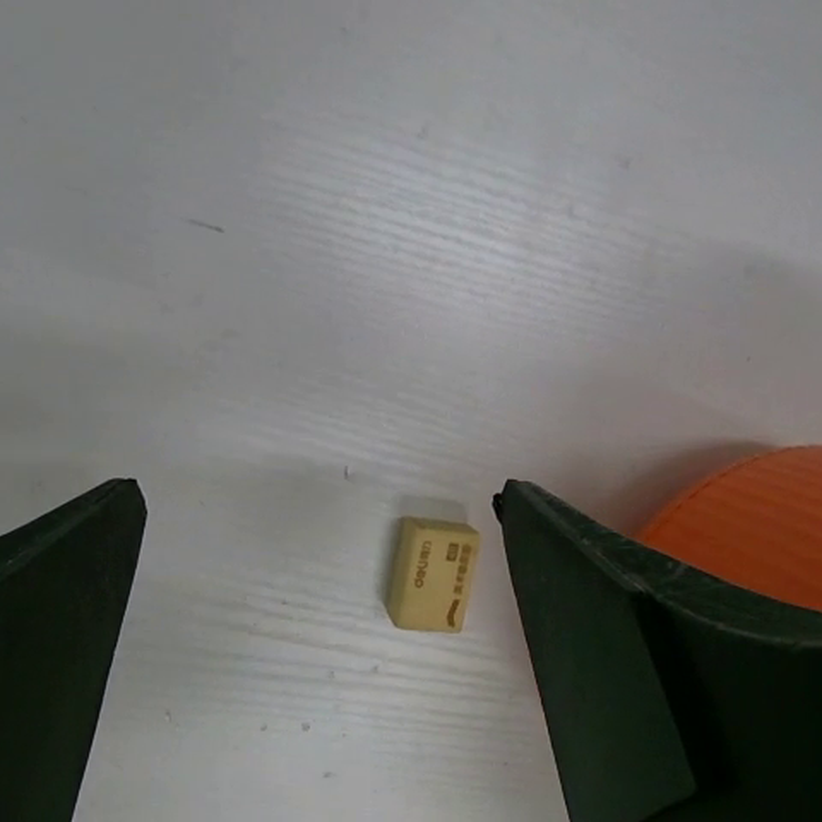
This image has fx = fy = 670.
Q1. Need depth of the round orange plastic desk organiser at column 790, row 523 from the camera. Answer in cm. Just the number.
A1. 16.6

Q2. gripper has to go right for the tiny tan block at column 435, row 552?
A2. yes

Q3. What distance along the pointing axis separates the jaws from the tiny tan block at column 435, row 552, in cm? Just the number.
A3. 1.4

